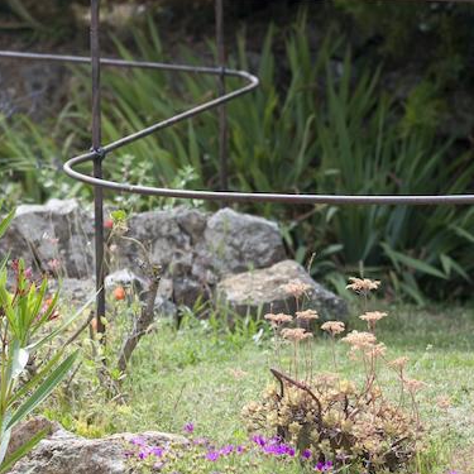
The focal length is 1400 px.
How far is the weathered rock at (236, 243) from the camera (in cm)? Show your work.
Edges: (198, 248), (285, 248)
Real size ~ 34.1 cm
Size in the image = 285 - 198 = 87 px
Depth = focal length * real size / size in the image = 1400 * 34.1 / 87 = 548.7 cm
